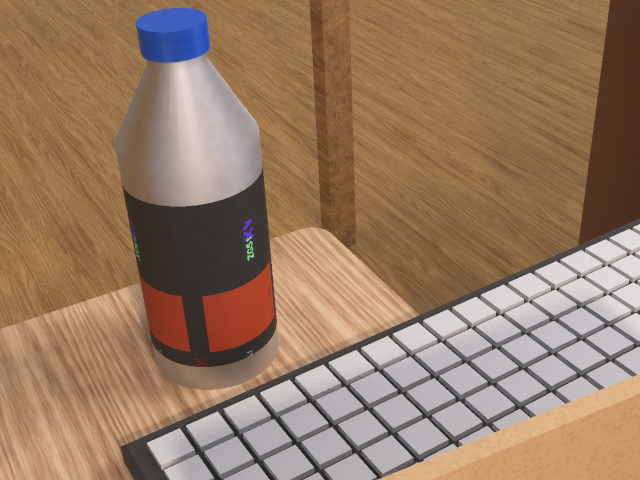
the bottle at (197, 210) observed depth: 1.3 feet
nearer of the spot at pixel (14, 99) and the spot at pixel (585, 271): the spot at pixel (585, 271)
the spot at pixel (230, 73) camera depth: 9.3 feet
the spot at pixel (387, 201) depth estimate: 7.0 feet
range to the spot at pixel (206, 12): 10.9 feet
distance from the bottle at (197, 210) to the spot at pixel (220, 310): 0.2 feet
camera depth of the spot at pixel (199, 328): 1.4 feet
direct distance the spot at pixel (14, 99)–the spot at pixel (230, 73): 2.1 feet
